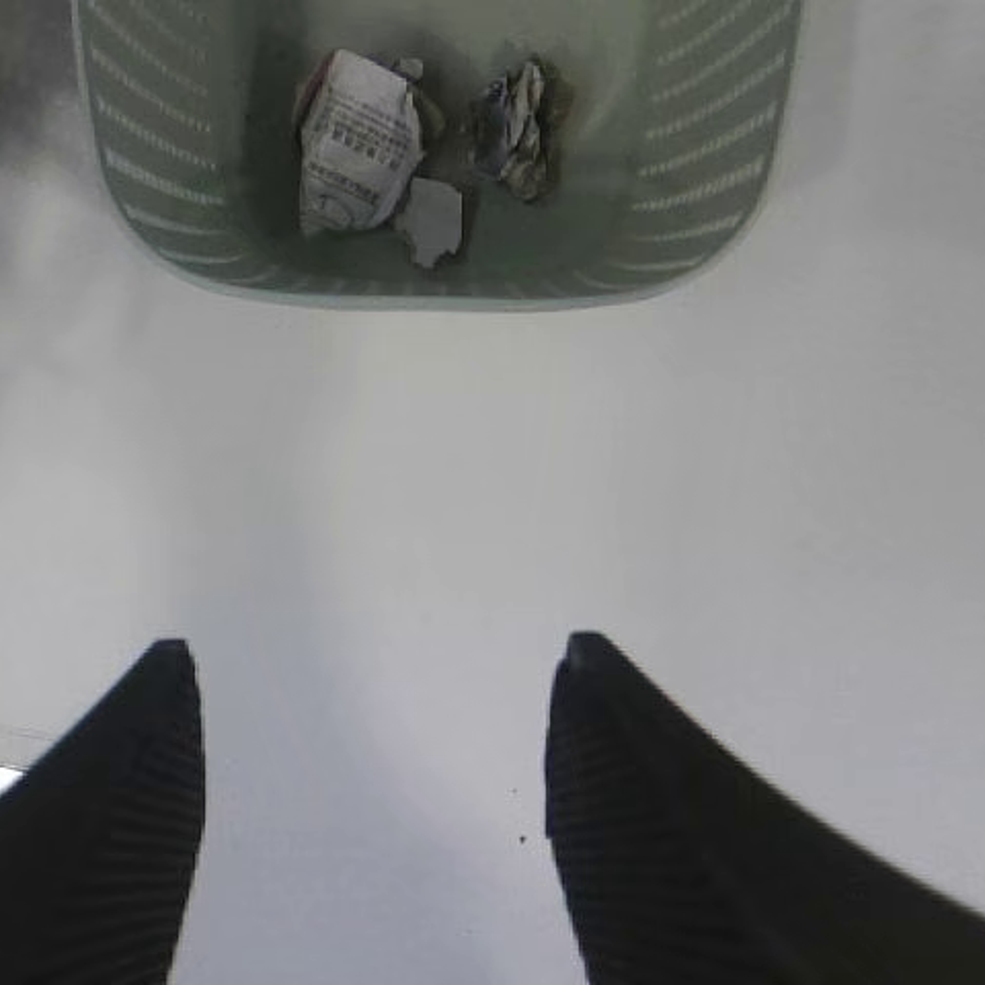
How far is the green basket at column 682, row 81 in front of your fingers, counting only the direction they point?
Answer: 0.194 m
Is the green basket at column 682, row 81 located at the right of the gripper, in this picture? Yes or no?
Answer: Yes
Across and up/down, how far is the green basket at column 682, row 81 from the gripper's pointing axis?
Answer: Right: 0.090 m, up: 0.051 m
